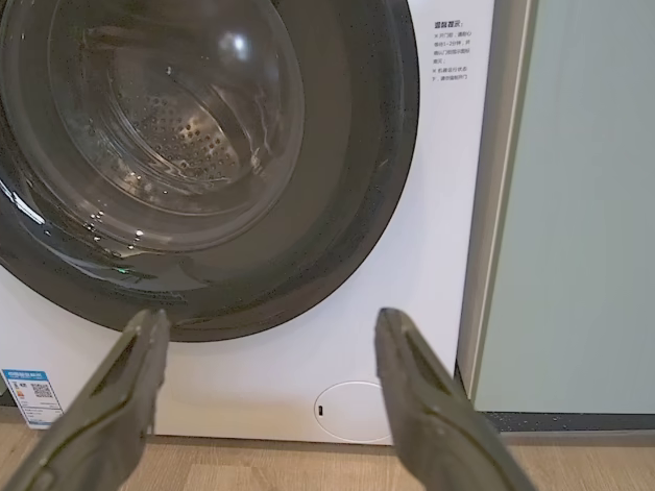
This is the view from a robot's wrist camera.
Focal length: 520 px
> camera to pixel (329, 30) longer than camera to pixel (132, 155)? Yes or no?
No
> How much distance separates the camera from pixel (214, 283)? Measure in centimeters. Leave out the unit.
52.8
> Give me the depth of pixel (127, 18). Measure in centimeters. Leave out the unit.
44.1
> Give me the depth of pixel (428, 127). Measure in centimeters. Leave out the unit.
47.3
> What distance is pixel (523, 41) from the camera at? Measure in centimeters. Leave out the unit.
45.4
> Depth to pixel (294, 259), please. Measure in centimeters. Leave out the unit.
50.6
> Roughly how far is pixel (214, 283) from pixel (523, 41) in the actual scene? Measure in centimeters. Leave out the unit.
36.3
